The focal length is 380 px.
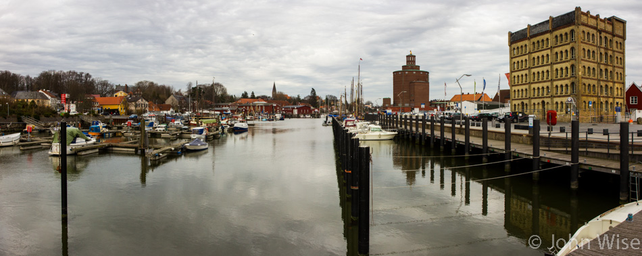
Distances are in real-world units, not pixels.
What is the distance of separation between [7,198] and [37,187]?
2.50m

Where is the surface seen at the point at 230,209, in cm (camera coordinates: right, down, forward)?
(-372, 333, 1545)

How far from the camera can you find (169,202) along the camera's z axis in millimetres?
16609

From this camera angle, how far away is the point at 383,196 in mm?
17422

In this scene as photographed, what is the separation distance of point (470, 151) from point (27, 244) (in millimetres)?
28104

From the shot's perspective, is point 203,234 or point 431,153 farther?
point 431,153

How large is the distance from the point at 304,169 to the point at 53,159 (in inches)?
801

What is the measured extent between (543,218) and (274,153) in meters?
24.7

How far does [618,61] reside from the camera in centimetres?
5288

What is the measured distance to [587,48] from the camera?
48.0 m

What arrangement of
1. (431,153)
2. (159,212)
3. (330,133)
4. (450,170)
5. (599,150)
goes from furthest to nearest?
(330,133) → (431,153) → (450,170) → (599,150) → (159,212)

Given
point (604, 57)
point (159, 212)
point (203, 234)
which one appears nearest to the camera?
point (203, 234)

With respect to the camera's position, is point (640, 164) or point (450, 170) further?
point (450, 170)

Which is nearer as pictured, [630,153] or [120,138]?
[630,153]

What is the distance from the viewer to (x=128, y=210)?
1545 cm

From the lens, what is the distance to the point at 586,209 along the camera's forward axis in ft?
47.8

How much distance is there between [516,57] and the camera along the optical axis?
193ft

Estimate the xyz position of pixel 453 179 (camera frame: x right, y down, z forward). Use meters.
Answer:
(7.47, 2.92, 21.34)

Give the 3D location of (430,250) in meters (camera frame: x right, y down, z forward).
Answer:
(3.22, 3.57, 11.06)

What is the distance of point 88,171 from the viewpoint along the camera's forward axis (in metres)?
25.0

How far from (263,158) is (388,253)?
22.1 meters

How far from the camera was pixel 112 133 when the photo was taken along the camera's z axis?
58.4 metres

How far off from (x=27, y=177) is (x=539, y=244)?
2643 centimetres
